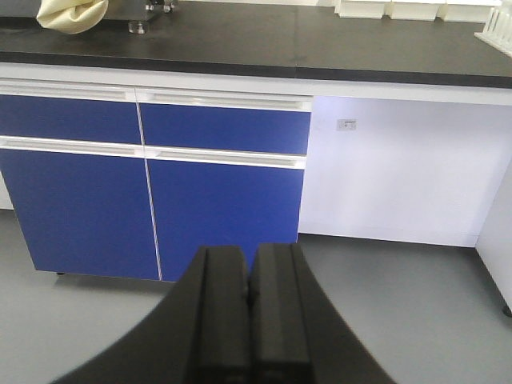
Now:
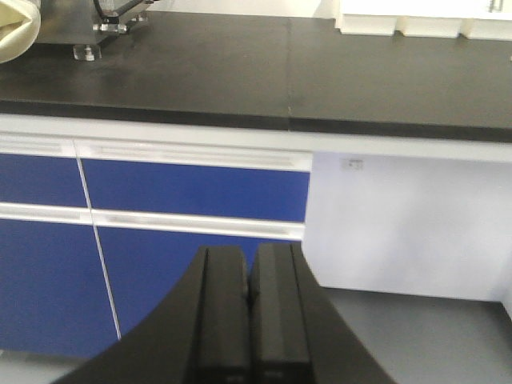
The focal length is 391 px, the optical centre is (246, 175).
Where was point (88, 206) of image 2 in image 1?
[142, 143]
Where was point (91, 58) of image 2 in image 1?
[142, 32]
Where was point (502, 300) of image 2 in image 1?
[476, 246]
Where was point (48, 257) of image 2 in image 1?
[107, 186]
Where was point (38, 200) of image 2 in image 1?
[103, 138]
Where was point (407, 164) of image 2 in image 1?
[393, 124]
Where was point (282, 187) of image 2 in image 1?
[289, 126]
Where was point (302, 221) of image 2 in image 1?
[305, 154]
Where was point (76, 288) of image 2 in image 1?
[127, 213]
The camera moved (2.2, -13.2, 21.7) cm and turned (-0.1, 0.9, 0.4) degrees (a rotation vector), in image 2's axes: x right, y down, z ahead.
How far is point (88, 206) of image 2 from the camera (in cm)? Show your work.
In image 1: (142, 143)
Lens distortion: small
Without the rotation = (142, 143) rotated by (0.1, -0.9, -0.4) degrees = (135, 143)
Shift in y = 143 − 206 = -63 px
Pixels from centre = 143 − 175 = -32 px
Depth = (focal length × move down − pixels from centre × move ahead) ÷ shift = (391 × (-13.2) − (-32) × 21.7) ÷ (-63) = (-5161.2 − (-694.4)) ÷ (-63) = -4466.8 ÷ (-63) = 70.9 cm
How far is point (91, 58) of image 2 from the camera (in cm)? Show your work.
In image 1: (142, 32)
Lens distortion: small
Without the rotation = (142, 32) rotated by (0.1, -0.9, -0.4) degrees = (134, 31)
Shift in x = 134 − 91 = 43 px
Pixels from centre = 134 − 246 = -112 px
Depth = (focal length × move right − pixels from centre × move ahead) ÷ shift = (391 × 2.2 − (-112) × 21.7) ÷ 43 = (860.2 − (-2430.4)) ÷ 43 = 3290.6 ÷ 43 = 76.5 cm
